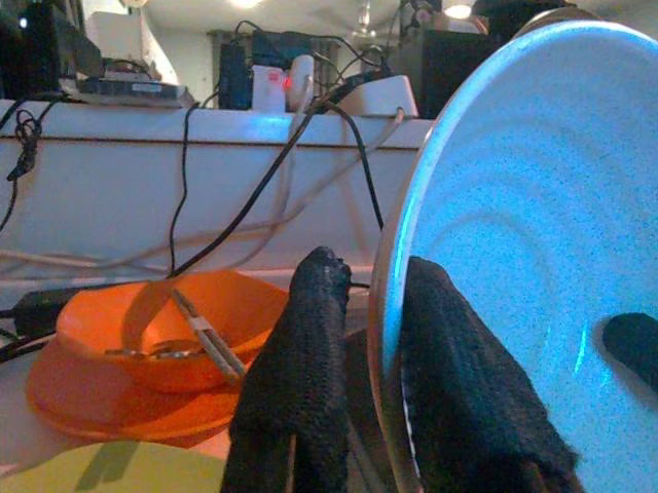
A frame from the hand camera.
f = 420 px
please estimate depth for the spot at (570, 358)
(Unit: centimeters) The spot at (570, 358) has a depth from the camera of 15 centimeters.
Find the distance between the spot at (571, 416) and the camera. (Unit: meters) The spot at (571, 416) is at a depth of 0.15 meters.
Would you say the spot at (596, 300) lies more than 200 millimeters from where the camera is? No
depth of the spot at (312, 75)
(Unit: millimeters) From where the picture was taken, the spot at (312, 75) is about 494 millimeters away.
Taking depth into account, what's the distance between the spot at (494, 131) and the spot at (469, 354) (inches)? Measured in 3D, the distance from the spot at (494, 131) to the spot at (469, 354) is 4 inches.
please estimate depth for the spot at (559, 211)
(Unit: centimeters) In camera coordinates, the spot at (559, 211) has a depth of 15 centimeters.
